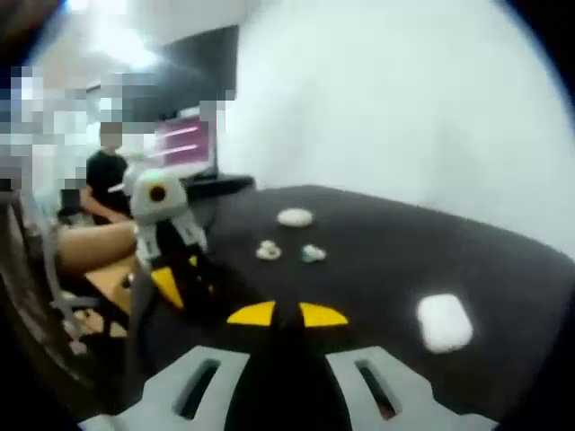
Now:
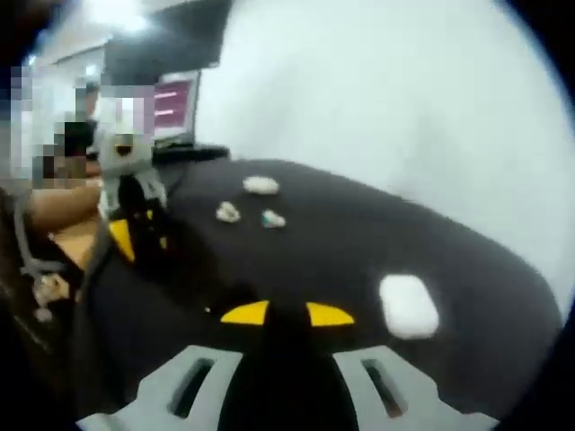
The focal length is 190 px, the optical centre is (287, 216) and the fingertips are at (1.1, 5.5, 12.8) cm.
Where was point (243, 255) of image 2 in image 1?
[289, 293]
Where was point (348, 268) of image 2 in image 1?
[389, 293]
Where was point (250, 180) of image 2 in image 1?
[284, 213]
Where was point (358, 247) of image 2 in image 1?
[397, 270]
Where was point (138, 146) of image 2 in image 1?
[172, 191]
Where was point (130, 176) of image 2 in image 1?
[166, 221]
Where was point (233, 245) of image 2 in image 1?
[275, 283]
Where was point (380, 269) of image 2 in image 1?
[419, 290]
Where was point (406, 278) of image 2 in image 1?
[444, 296]
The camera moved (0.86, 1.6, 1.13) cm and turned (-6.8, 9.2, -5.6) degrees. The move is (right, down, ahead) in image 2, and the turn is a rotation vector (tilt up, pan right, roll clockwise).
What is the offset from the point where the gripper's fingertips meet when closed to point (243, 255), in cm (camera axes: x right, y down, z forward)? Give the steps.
Match in image 1: (289, 293)
Lens distortion: too large to triangulate
Depth by eye ~ 17.5 cm
Right of the camera ~ -4.3 cm
Down from the camera ~ 3.7 cm
From the fingertips = (right, down, depth) - fingertips = (-4.3, 3.7, 17.5) - (1.1, 5.5, 12.8) = (-5.4, -1.8, 4.7) cm
Between the fingers? no
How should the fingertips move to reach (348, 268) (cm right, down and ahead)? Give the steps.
Match in image 1: (389, 293)
Lens distortion: too large to triangulate
Depth by eye ~ 17.3 cm
Right of the camera ~ 5.8 cm
Down from the camera ~ 5.0 cm
From the fingertips = (right, down, depth) - fingertips = (5.8, 5.0, 17.3) - (1.1, 5.5, 12.8) = (4.7, -0.5, 4.5) cm
Between the fingers? no
